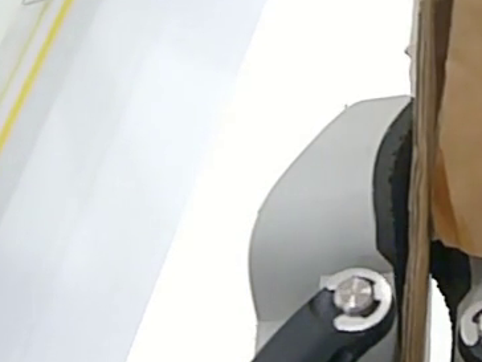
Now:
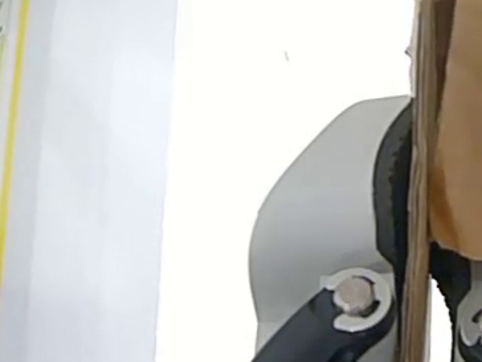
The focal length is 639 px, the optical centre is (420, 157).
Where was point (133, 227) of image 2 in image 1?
[114, 213]
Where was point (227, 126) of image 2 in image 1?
[270, 151]
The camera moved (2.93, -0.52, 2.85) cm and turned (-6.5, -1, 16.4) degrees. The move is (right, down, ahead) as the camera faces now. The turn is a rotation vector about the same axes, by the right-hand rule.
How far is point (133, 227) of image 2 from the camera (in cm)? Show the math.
Same point in image 1: (114, 213)
Lens distortion: small
Corrected for the turn = (114, 213) rotated by (6.5, 1, -16.4) degrees = (148, 222)
Shift in x = 148 - 133 = 15 px
Pixels from centre = 148 - 420 = -272 px
Depth = (focal length * move right - pixels from centre * move ahead) / shift = (639 * 2.93 - (-272) * 2.85) / 15 = (1872.27 - (-775.2)) / 15 = 2647.47 / 15 = 176.5 cm
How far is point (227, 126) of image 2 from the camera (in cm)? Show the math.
Same point in image 1: (270, 151)
Lens distortion: small
Corrected for the turn = (270, 151) rotated by (6.5, 1, -16.4) degrees = (275, 120)
Shift in x = 275 - 227 = 48 px
Pixels from centre = 275 - 420 = -145 px
Depth = (focal length * move right - pixels from centre * move ahead) / shift = (639 * 2.93 - (-145) * 2.85) / 48 = (1872.27 - (-413.25)) / 48 = 2285.52 / 48 = 47.6 cm
